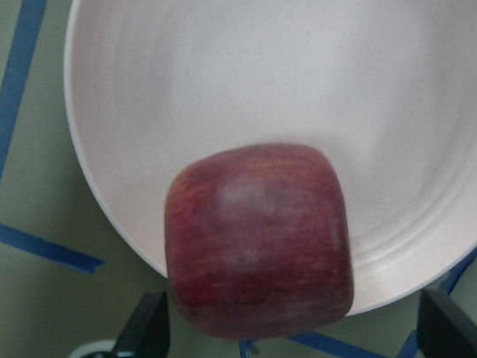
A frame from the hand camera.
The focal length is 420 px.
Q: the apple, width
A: Roughly 6.4 centimetres.
